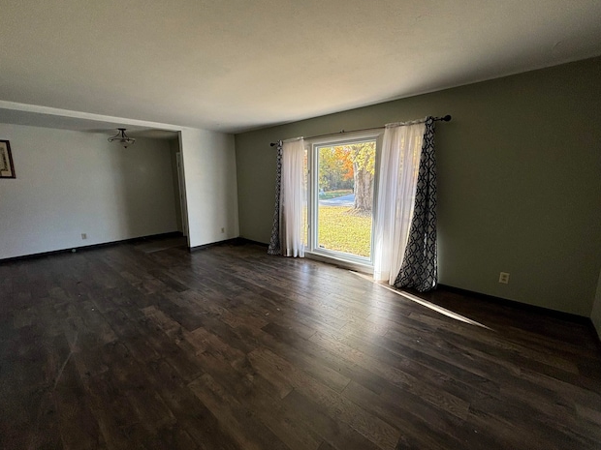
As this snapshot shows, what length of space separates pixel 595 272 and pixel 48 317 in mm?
5128

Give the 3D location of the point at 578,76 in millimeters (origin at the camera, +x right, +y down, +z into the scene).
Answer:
(2370, -1266, 2016)

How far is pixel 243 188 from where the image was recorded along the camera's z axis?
5216 mm

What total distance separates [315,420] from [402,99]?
3.29m

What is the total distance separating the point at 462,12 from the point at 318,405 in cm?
251

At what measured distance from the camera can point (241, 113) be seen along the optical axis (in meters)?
3.49

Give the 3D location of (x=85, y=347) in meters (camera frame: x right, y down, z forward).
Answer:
(-1.74, 1.00, 1.91)

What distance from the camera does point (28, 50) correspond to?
1.75 m

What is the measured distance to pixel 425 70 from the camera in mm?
2155

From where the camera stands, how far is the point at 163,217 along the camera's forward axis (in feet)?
19.0

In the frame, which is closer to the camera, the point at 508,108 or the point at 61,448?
the point at 61,448

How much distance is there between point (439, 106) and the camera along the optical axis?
2.67 m

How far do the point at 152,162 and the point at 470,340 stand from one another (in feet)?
21.1

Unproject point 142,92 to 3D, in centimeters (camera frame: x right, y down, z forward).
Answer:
(-174, -147, 261)

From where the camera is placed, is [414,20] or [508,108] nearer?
[414,20]

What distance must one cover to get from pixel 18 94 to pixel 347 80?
3.61m

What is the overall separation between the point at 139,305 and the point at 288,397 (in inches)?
79.5

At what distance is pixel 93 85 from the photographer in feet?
7.92

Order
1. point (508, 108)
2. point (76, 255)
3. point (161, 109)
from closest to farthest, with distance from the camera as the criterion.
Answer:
1. point (508, 108)
2. point (161, 109)
3. point (76, 255)

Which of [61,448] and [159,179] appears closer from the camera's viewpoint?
[61,448]

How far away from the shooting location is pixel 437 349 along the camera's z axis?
1.88 m

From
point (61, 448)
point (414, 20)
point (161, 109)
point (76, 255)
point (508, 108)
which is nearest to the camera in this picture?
point (61, 448)

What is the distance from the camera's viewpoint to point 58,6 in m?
1.32
